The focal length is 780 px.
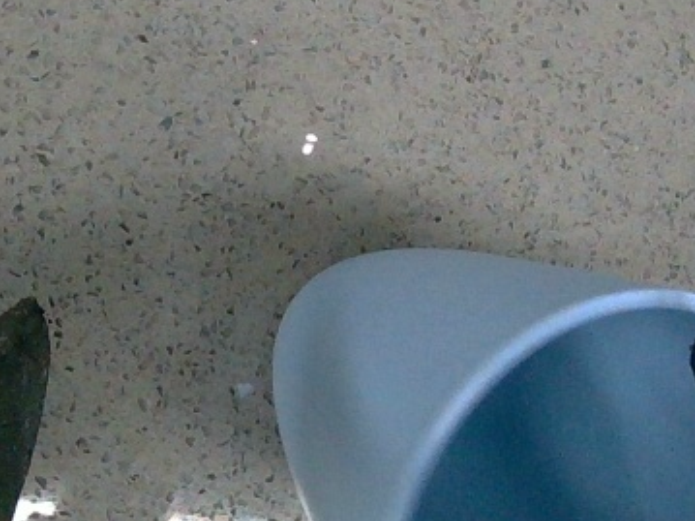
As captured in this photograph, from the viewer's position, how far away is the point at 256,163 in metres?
0.211

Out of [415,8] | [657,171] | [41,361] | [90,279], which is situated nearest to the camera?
[41,361]

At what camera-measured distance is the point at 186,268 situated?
202 mm

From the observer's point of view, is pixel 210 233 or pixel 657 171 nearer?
pixel 210 233

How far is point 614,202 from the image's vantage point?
0.807 ft

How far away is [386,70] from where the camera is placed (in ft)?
0.743

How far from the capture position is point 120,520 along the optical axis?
0.629 ft

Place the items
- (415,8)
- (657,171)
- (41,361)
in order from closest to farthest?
(41,361), (415,8), (657,171)

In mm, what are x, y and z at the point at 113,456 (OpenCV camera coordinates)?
(-58, 48, 192)

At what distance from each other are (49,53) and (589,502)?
0.166 meters

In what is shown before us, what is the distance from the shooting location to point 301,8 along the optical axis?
0.220 m

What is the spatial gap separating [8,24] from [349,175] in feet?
0.331

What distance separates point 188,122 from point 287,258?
0.046 metres

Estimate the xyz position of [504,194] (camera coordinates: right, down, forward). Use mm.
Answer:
(47, -20, 234)

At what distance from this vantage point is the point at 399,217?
223 mm

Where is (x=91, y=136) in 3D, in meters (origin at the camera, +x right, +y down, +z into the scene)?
(-0.067, -0.033, 0.197)

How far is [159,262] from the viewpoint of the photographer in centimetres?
20.0

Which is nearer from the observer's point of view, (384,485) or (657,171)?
(384,485)

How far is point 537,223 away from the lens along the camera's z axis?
237 mm

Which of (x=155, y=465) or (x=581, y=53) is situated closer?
(x=155, y=465)

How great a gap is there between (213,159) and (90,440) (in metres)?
0.079

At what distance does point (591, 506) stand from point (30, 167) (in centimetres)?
15.1
